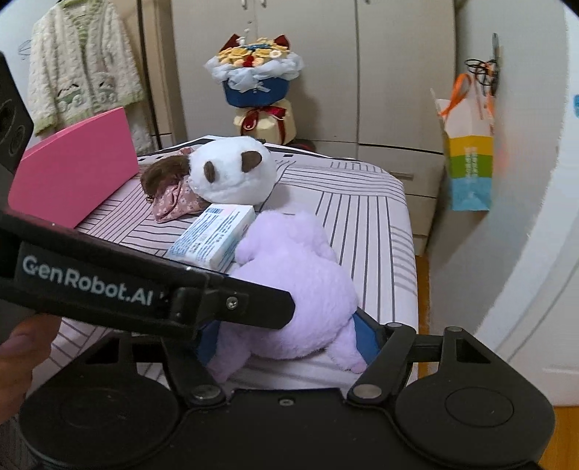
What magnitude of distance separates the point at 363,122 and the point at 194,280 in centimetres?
97.8

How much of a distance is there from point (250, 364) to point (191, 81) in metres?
1.11

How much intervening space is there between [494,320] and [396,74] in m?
0.80

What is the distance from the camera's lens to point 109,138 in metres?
0.30

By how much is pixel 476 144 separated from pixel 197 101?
3.228 feet

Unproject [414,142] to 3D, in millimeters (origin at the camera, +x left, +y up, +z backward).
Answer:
(-458, 344, -894)

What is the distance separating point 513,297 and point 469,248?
260 mm

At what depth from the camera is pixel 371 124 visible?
0.90 m

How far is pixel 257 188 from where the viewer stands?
0.24 meters

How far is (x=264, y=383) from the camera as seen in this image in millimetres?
127

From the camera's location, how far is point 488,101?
0.45 m

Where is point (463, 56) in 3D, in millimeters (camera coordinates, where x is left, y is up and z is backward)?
(-589, 620, -640)

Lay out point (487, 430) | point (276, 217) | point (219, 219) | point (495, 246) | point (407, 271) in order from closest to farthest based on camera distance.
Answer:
point (487, 430), point (276, 217), point (407, 271), point (219, 219), point (495, 246)

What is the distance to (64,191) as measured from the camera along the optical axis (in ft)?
0.78

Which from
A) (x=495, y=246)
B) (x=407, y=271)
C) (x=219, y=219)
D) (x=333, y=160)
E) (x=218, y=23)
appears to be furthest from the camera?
(x=218, y=23)

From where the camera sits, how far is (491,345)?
474 mm

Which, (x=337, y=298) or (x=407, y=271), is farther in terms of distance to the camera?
(x=407, y=271)

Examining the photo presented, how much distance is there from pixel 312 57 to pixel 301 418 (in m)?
1.00

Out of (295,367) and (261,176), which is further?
(261,176)

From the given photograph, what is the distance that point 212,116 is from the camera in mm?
999

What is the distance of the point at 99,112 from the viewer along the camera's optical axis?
87.9 cm

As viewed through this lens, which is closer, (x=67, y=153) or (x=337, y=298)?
(x=337, y=298)

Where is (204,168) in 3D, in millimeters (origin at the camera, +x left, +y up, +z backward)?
(72, 58, -224)
